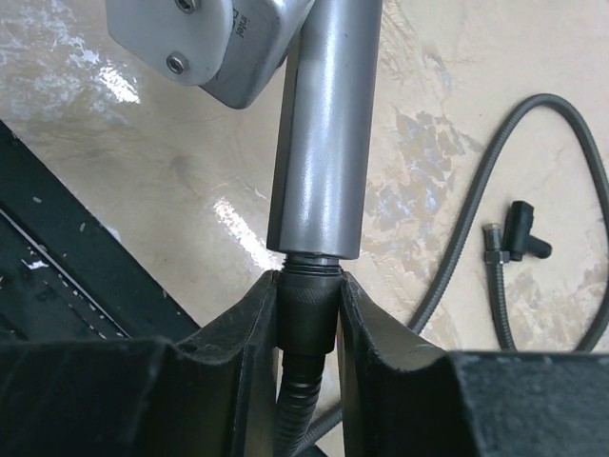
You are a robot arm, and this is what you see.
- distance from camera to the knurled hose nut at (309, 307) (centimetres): 12.5
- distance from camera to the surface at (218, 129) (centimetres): 29.8
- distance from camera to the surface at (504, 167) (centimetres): 42.2
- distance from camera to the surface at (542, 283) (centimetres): 43.7
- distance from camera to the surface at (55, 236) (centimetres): 25.3
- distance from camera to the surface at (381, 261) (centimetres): 35.3
